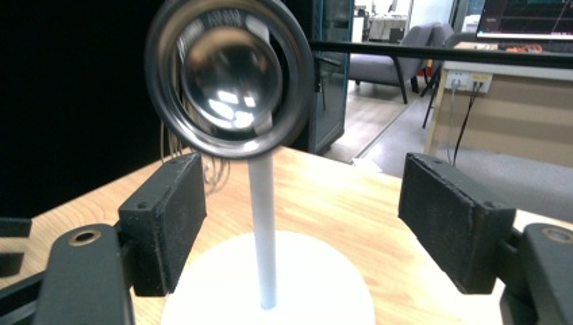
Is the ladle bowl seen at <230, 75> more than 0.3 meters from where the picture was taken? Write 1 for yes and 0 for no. 0
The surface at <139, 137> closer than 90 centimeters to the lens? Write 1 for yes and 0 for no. 0
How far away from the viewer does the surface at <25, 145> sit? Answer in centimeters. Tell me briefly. The surface at <25, 145> sits 92.6 centimeters from the camera.
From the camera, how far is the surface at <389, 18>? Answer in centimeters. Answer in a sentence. Measured from the camera, the surface at <389, 18> is 423.3 centimeters away.
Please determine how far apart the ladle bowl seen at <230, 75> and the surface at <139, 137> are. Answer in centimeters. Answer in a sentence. The distance of the ladle bowl seen at <230, 75> from the surface at <139, 137> is about 121.1 centimeters.
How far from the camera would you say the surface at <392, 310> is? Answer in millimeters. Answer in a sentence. From where the picture was taken, the surface at <392, 310> is about 298 millimeters away.
